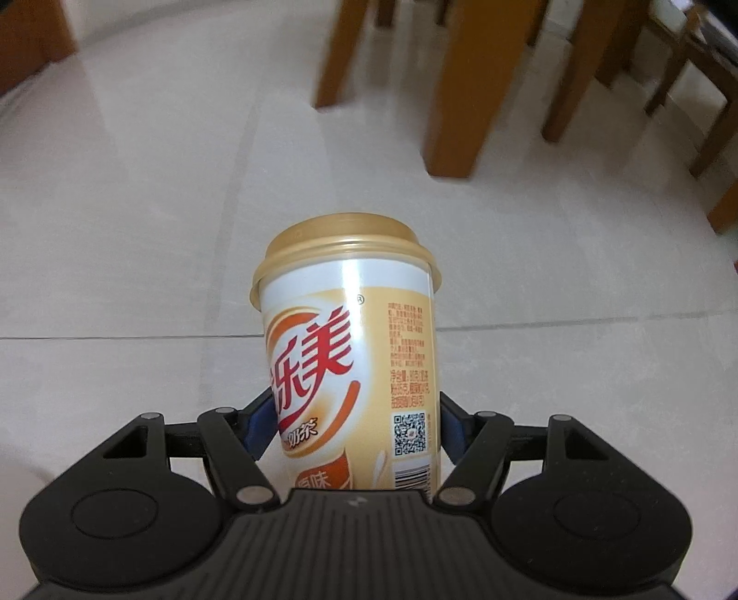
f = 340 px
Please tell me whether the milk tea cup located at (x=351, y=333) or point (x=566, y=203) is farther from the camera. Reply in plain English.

Point (x=566, y=203) is farther.

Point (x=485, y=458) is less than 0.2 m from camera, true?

yes

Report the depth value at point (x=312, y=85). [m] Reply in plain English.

It's about 0.523 m away.

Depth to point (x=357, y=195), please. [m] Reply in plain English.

The depth is 0.412 m.

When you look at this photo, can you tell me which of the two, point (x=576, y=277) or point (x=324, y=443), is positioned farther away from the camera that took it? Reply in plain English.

Point (x=576, y=277) is the more distant one.

